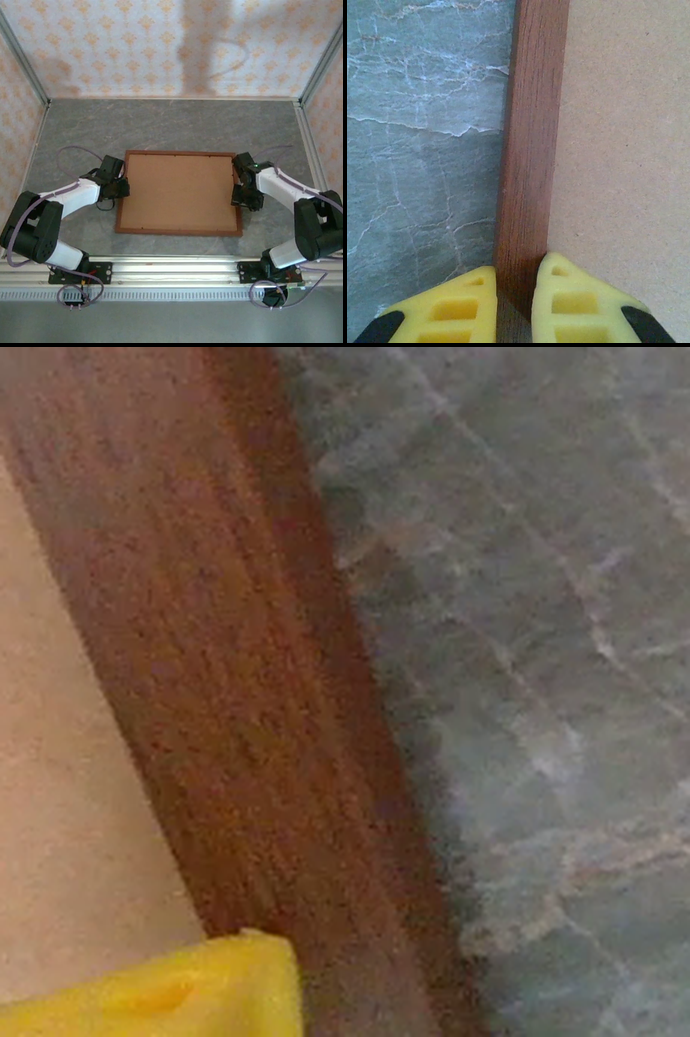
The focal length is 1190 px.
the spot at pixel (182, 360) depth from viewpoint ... 7.8 cm
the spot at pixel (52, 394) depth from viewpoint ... 8.1 cm
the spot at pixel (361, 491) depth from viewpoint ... 9.4 cm
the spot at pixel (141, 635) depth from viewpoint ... 9.0 cm
